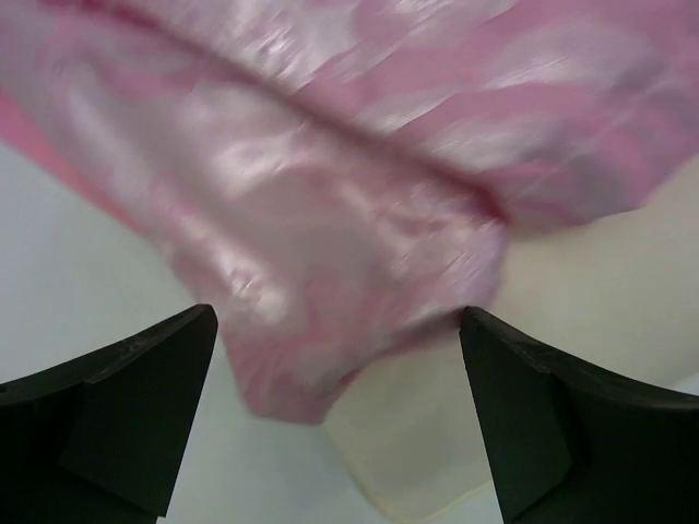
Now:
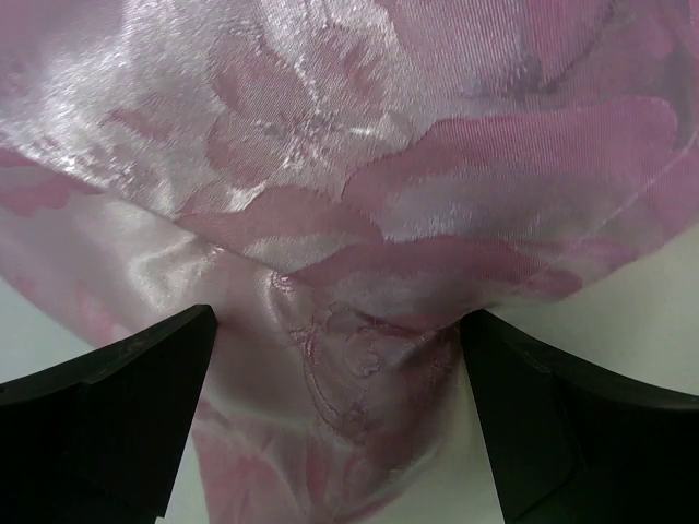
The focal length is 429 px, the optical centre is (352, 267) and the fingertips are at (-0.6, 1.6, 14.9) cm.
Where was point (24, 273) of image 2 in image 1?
[103, 160]
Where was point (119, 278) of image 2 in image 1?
[204, 168]
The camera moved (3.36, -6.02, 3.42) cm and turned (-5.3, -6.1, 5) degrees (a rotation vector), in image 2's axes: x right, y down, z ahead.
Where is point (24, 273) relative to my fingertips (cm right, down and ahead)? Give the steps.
Same point in image 1: (103, 160)
Lens distortion: small
Without the rotation = (103, 160) rotated by (5.3, 6.1, -5) degrees = (146, 144)
Parallax in y = 144 - 273 = -129 px
Pixels from centre = 144 - 267 = -123 px
Depth = (focal length × move down - pixels from centre × move ahead) / parallax = (429 × (-6.02) - (-123) × 3.42) / (-129) = (-2582.58 - (-420.66)) / (-129) = -2161.92 / (-129) = 16.8 cm
Right of the camera ≈ -13.1 cm
Down from the camera ≈ 0.2 cm
Offset = (right, down, depth) - fingertips = (-13.1, 0.2, 16.8) - (-0.6, 1.6, 14.9) = (-12.5, -1.4, 1.9) cm
Between the fingers? no
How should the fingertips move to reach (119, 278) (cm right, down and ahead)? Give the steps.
Same point in image 1: (204, 168)
Lens distortion: small
Without the rotation = (204, 168) rotated by (5.3, 6.1, -5) degrees = (241, 140)
Parallax in y = 140 - 278 = -138 px
Pixels from centre = 140 - 267 = -127 px
Depth = (focal length × move down - pixels from centre × move ahead) / parallax = (429 × (-6.02) - (-127) × 3.42) / (-138) = (-2582.58 - (-434.34)) / (-138) = -2148.24 / (-138) = 15.6 cm
Right of the camera = (x - centre x) × depth / focal length = (119 - 352) × 15.6 / 429 = -8.5 cm
Down from the camera = (y - centre y) × depth / focal length = (278 - 267) × 15.6 / 429 = 0.4 cm
Offset = (right, down, depth) - fingertips = (-8.5, 0.4, 15.6) - (-0.6, 1.6, 14.9) = (-7.9, -1.2, 0.7) cm
Between the fingers? no
